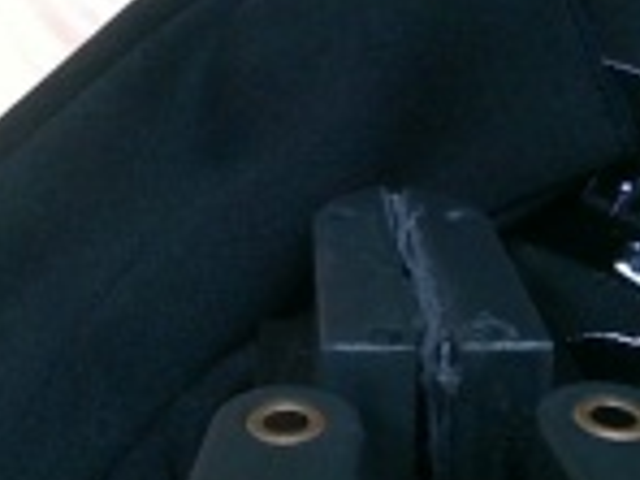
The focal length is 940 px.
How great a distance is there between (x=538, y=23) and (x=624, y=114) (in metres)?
0.016

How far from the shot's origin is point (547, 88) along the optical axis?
112 mm

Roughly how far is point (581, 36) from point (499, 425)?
6.0cm

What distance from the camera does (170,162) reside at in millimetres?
111

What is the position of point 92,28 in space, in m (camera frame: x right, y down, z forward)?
(-0.032, -0.030, 0.130)

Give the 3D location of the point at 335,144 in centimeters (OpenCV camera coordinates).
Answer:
(0.2, -1.1, 10.8)

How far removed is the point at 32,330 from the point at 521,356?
2.11 inches

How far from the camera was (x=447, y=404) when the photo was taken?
0.073 m

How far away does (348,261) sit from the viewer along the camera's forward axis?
0.287 ft

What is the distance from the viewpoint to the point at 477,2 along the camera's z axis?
4.59 inches

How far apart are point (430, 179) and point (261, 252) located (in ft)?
0.071

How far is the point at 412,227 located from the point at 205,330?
25mm

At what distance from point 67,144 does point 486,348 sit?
5.9 centimetres

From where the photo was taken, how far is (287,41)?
0.115m

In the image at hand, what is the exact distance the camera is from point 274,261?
0.338 ft

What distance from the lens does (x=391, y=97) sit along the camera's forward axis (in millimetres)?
110

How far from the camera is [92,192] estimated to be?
10.8 centimetres

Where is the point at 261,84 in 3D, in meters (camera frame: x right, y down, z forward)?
(-0.007, -0.019, 0.113)
